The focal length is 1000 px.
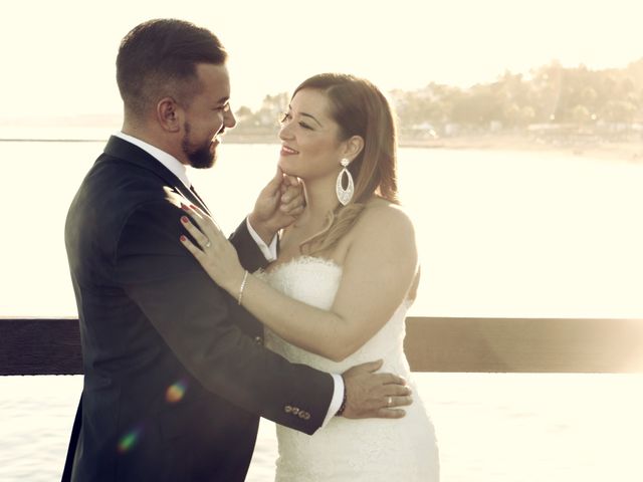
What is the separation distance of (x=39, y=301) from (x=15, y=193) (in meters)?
33.7

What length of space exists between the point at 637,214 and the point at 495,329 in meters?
54.1

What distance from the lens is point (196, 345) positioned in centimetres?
269

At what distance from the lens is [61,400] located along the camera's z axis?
12195 millimetres

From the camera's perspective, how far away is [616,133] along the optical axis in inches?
2948

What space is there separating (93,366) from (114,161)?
588 mm

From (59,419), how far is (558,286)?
17.6 metres

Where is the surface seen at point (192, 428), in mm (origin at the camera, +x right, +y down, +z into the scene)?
(-365, 529, 2820)

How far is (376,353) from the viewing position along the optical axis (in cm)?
326

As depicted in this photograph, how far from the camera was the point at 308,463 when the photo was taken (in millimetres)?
3318

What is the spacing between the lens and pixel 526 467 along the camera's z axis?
955cm

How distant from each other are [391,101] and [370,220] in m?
0.47

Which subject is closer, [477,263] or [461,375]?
[461,375]

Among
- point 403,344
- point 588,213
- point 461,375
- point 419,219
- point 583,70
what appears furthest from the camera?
point 583,70

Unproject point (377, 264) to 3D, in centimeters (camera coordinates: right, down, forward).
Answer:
(18, 8, 318)

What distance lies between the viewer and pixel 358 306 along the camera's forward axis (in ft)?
10.2

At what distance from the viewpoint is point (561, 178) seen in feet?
249

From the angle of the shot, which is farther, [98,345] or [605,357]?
[605,357]

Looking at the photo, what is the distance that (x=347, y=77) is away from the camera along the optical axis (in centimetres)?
343

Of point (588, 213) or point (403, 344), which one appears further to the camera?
point (588, 213)

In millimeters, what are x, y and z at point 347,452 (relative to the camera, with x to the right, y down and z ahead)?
(84, 695, 3279)

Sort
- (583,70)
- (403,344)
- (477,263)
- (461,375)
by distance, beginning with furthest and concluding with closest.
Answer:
(583,70), (477,263), (461,375), (403,344)

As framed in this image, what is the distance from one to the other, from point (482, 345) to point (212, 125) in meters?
1.18
